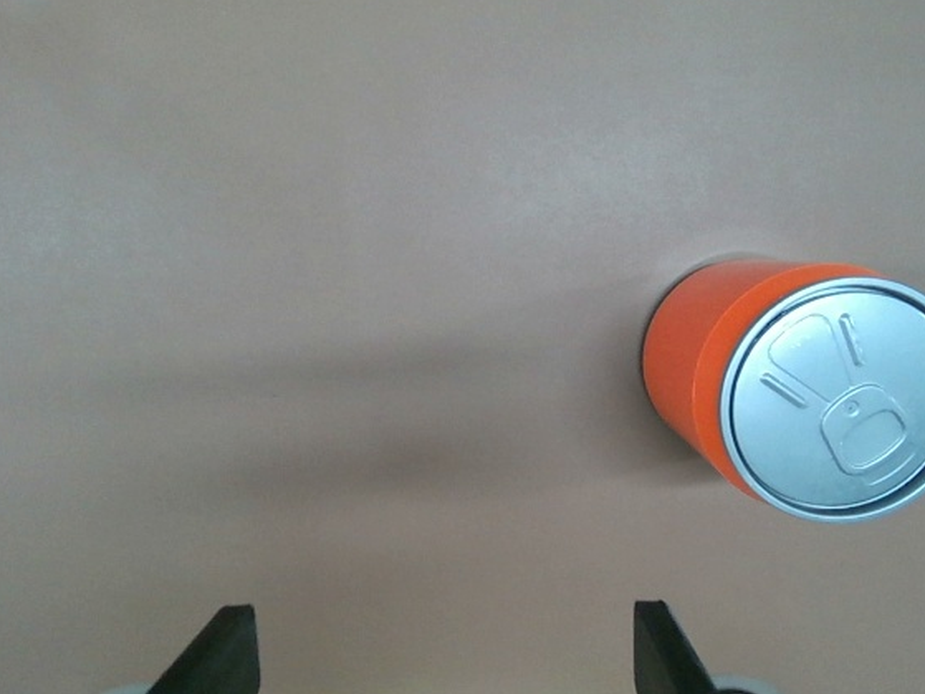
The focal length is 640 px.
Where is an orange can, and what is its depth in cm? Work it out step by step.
Pixel: (818, 380)
Opposite edges: (756, 497), (858, 265)
Span in pixels = √((858 − 756)² + (497 − 265)²) = 253 px
Real span ≈ 16.5 cm
Depth = focal length × real span ÷ span in pixels = 640 × 16.5 ÷ 253 = 41.7 cm
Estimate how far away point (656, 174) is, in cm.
58.0
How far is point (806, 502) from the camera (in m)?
0.430
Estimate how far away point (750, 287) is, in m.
0.447
